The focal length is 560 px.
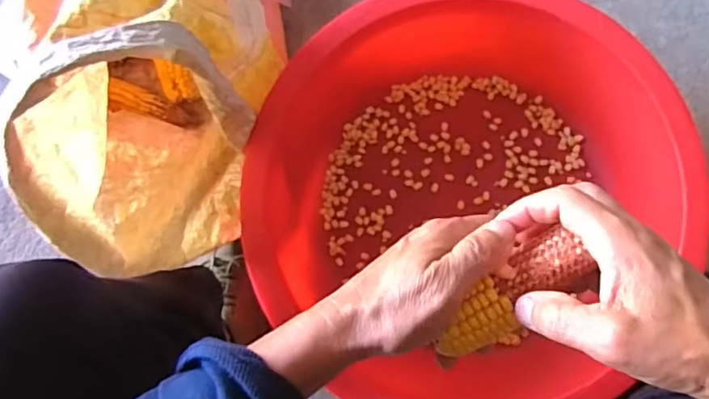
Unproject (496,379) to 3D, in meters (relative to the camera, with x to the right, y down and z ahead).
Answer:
(0.159, 0.201, 0.617)

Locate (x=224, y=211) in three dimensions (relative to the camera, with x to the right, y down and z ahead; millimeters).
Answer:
(-164, 15, 718)

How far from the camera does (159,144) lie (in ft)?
2.483

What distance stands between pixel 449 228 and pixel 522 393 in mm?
360

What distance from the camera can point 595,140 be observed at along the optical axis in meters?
0.722

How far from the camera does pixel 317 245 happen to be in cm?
77.2

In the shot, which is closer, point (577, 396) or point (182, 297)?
point (182, 297)

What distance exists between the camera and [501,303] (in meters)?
0.318

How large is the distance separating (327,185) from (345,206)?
38 mm

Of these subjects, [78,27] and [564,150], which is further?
[564,150]

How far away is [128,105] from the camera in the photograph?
2.559 feet

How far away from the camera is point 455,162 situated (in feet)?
2.520

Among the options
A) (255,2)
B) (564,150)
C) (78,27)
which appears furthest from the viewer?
(564,150)

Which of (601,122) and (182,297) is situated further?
(601,122)

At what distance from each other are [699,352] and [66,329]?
36.8cm

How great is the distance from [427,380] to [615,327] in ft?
1.306

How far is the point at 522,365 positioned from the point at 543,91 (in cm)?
37.4

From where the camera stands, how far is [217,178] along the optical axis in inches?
27.93

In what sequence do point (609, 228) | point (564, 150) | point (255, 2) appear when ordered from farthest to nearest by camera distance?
point (564, 150)
point (255, 2)
point (609, 228)

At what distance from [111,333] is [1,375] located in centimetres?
9.8

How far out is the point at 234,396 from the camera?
0.286m

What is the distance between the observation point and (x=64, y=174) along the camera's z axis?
0.515m

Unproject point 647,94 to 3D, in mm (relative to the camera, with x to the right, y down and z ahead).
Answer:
(336, -120, 624)
